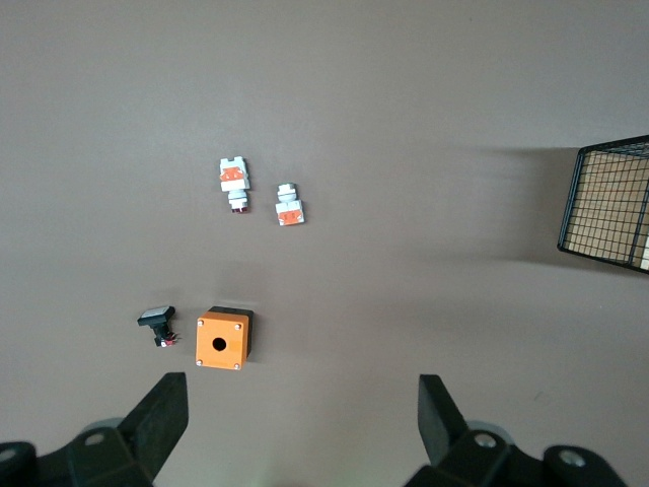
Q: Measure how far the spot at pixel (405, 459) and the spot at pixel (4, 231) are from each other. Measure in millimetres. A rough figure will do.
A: Around 784 mm, point to point.
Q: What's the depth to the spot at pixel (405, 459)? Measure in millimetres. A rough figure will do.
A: Its depth is about 676 mm.
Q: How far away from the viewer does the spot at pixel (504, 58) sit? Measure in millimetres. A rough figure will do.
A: Depth: 578 mm.
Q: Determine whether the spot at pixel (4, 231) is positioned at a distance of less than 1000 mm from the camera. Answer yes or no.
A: yes
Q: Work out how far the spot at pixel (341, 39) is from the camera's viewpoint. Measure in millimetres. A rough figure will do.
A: It's 586 mm away.
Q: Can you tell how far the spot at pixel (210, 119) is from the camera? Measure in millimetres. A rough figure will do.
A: Roughly 614 mm from the viewpoint.
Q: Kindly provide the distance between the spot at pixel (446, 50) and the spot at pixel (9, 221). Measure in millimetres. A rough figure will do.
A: ~756 mm
